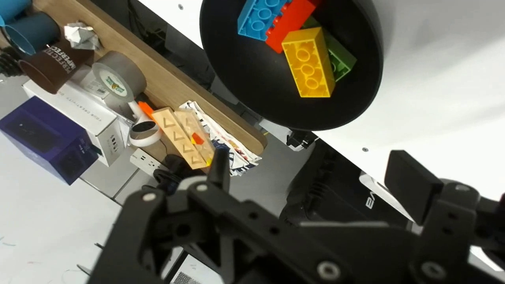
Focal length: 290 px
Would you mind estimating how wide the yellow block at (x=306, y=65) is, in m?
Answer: 0.038 meters
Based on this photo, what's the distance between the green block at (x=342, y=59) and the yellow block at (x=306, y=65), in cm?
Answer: 3.5 centimeters
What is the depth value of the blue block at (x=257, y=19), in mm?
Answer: 264 millimeters
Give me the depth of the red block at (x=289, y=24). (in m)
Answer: 0.261 meters
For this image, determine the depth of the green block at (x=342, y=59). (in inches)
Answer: 10.7 inches
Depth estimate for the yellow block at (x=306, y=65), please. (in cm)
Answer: 27.1 centimeters
